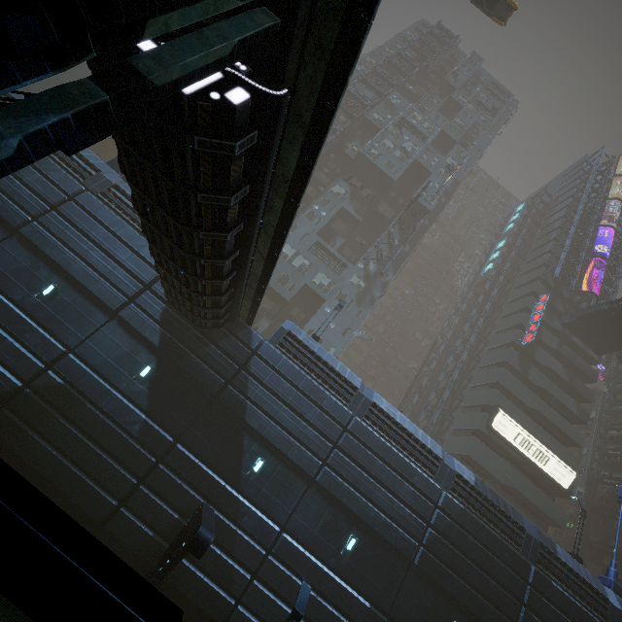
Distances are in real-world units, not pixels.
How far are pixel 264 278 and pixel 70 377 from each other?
30.9 ft

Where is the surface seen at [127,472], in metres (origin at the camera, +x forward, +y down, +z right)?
(12.55, 6.53, -7.39)

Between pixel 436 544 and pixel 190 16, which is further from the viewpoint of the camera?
pixel 436 544

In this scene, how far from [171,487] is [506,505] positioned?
58.8ft

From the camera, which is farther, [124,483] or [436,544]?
[436,544]

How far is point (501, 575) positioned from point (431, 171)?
42206 mm

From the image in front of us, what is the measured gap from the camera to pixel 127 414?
13148 millimetres

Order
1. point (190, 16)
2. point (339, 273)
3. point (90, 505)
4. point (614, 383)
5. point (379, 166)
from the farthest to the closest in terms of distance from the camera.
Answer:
point (614, 383), point (379, 166), point (339, 273), point (90, 505), point (190, 16)

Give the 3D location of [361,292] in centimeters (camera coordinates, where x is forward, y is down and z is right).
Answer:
(3578, -218, 576)

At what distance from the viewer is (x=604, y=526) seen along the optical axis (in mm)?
36750

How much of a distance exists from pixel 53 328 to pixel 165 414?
20.3 feet

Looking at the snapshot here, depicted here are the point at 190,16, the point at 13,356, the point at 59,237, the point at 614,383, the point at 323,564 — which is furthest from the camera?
the point at 614,383

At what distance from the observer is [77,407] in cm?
1273

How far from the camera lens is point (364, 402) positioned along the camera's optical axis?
55.1ft

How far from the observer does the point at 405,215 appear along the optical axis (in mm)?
38812

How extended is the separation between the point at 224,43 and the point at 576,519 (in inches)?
2297

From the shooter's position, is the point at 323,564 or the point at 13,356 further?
the point at 323,564

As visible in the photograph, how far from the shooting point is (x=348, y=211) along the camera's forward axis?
39406mm

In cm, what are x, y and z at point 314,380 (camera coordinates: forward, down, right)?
(1641, 367, 18)

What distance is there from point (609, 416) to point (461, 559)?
45897mm

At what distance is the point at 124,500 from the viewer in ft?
41.0

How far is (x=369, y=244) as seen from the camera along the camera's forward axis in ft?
146

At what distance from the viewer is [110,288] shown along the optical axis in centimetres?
1465
